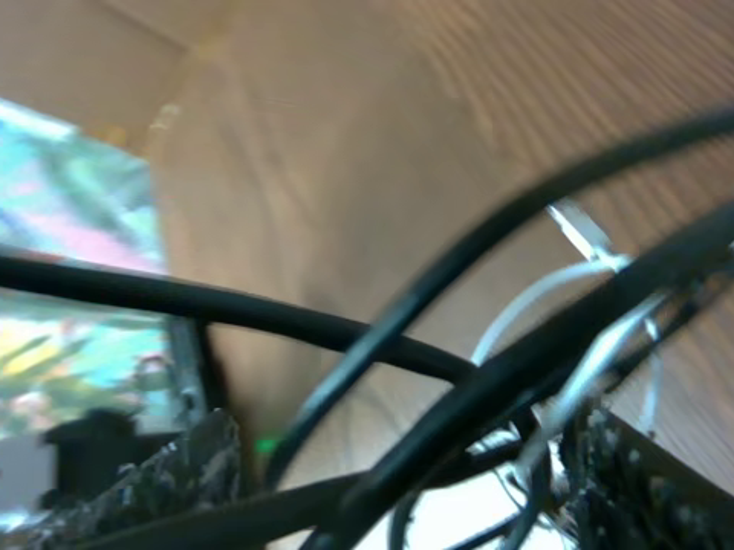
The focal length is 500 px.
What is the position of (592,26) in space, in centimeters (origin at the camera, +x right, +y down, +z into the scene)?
(15.6, -17.2, 33.3)

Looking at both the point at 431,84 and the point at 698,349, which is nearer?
the point at 698,349

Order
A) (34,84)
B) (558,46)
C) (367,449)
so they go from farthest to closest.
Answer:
(34,84)
(367,449)
(558,46)

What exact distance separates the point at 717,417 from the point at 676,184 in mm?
131

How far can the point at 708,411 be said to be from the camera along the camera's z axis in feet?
0.816

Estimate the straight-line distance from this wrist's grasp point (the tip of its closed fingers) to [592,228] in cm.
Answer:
26.3

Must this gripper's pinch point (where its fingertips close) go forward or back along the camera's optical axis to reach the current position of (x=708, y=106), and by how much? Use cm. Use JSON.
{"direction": "forward", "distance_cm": 17.9}

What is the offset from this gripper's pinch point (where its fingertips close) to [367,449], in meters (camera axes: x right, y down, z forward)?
(-0.003, 0.107, 0.305)

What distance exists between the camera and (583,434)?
0.083m

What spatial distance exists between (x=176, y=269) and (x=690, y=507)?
0.695m

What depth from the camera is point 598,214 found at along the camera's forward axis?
30.7 centimetres

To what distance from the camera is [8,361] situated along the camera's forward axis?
3.788ft

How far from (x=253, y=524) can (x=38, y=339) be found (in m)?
1.302

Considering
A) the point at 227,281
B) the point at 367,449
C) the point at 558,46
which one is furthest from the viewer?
the point at 227,281

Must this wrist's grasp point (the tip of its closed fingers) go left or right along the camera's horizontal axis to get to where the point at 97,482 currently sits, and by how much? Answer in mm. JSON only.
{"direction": "left", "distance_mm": 225}

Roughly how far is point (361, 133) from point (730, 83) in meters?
0.297

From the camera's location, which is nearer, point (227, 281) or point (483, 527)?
point (483, 527)

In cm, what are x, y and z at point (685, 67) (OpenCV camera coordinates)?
(19.2, -12.5, 28.6)

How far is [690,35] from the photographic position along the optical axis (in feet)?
0.946

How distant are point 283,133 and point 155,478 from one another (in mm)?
536

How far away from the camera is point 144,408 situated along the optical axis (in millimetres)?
561

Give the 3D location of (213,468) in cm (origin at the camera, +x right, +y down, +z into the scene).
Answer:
(-2.4, 3.0, 7.8)

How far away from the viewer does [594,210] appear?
310 mm

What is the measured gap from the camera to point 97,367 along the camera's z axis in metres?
1.242

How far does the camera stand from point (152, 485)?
69 millimetres

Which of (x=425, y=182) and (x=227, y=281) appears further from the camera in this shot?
(x=227, y=281)

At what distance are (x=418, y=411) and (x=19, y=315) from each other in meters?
1.046
